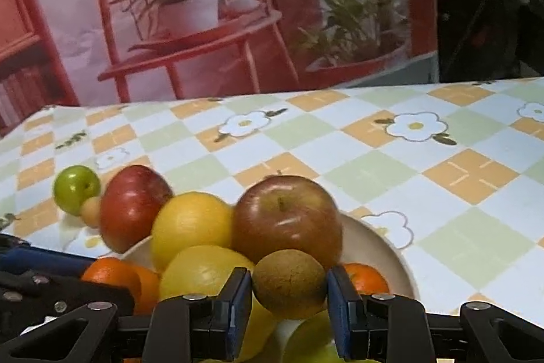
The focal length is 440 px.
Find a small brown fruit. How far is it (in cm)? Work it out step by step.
Location: (289, 283)
Endpoints: (289, 249), (289, 319)
Size in the image = 319 - 249 = 70 px
True size ~ 2.3 cm
Distance from the camera = focal length * true size / size in the image = 440 * 2.3 / 70 = 14.5 cm
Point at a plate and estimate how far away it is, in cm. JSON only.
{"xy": [391, 252], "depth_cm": 22.6}
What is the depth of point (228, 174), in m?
0.38
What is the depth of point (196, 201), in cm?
25.3
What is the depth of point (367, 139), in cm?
38.0
